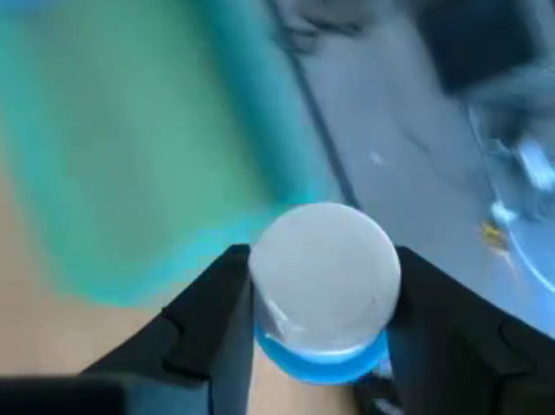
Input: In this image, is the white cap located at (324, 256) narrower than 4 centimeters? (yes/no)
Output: Yes.
